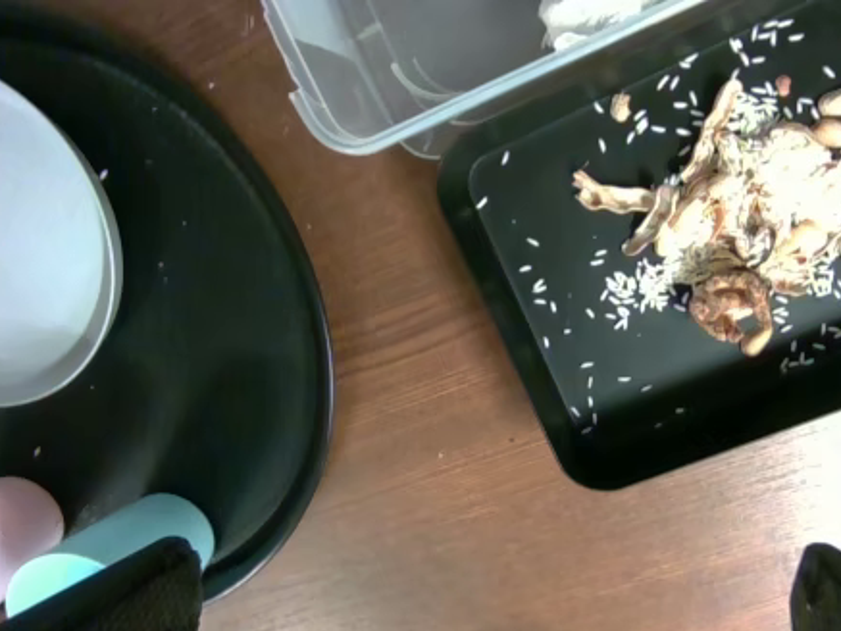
right of the claw: the blue cup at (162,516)? (Y/N) Answer: N.
Does reaching the round black tray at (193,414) mean moving the hand left or right? Answer: I'd say left.
Depth estimate for the round black tray, please. Answer: About 0.367 m.
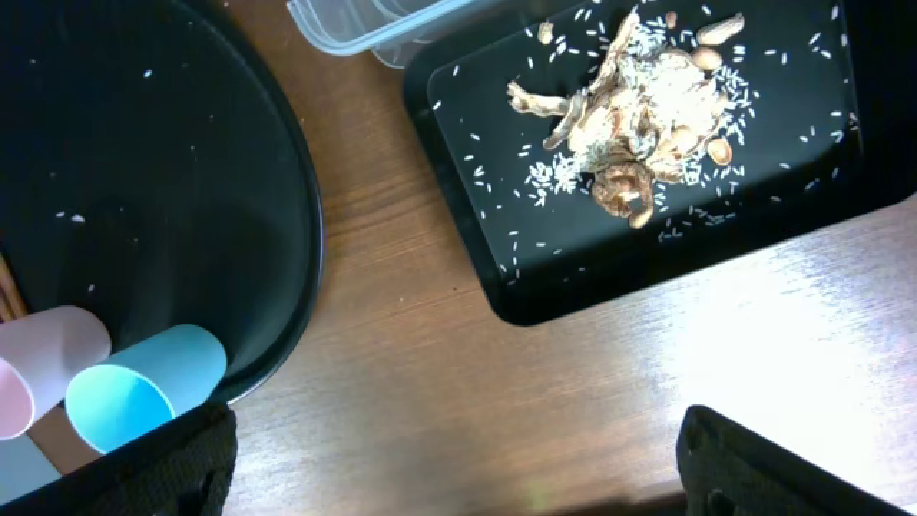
right of the claw: the round black tray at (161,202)? (Y/N) Answer: N.
Does reaching the blue cup mean moving the hand left or right? Answer: I'd say left.
Depth estimate for the blue cup, please. Answer: About 0.302 m.
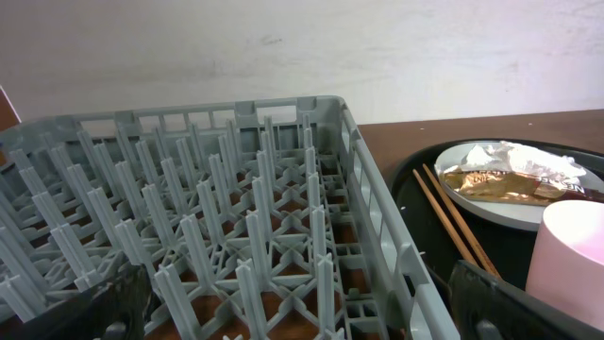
right of the claw: the round black tray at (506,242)? (Y/N) Answer: Y.
Does reaching the plate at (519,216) mean moving the hand left or right? Answer: I'd say right.
Depth estimate for the round black tray, please. Answer: About 0.320 m.
